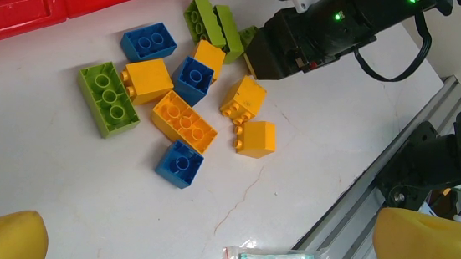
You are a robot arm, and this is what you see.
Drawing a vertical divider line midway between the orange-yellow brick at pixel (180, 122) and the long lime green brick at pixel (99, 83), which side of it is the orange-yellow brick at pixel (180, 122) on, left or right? right
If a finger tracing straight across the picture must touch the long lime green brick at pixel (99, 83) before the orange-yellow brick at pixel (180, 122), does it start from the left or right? left
